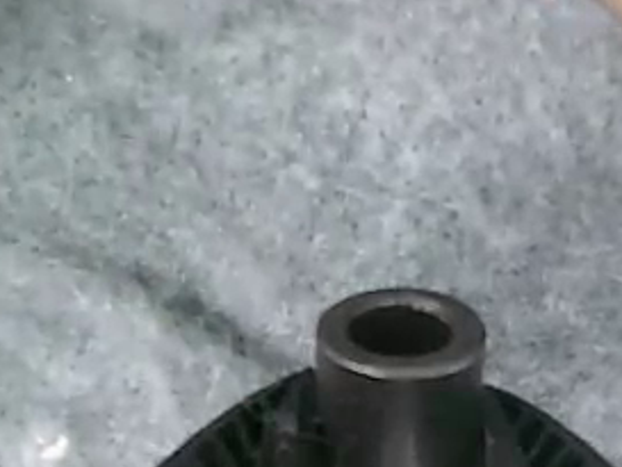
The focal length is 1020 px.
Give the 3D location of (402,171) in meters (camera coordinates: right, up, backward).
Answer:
(0.013, 0.009, -0.145)

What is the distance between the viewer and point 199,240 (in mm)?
150

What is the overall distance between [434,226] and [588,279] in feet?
0.08

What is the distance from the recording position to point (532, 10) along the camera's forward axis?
0.14m

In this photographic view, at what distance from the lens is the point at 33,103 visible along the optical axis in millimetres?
149

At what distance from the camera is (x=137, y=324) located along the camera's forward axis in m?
0.15

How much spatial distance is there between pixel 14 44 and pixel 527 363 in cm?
8.4

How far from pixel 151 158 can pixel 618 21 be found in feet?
0.22

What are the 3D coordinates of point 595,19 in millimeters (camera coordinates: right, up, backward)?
(40, 30, -140)

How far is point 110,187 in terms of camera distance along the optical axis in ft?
0.49

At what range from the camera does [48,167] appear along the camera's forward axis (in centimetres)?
15.0

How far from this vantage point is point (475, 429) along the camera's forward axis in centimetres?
11.5

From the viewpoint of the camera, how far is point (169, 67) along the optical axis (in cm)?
14.7

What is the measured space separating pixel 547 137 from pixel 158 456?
0.07 m

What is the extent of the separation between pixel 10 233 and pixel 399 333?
6.1 cm

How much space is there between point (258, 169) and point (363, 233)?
0.056 ft

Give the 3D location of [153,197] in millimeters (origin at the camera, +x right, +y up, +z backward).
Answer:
(-22, 5, -149)

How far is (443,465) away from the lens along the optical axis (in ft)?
0.37
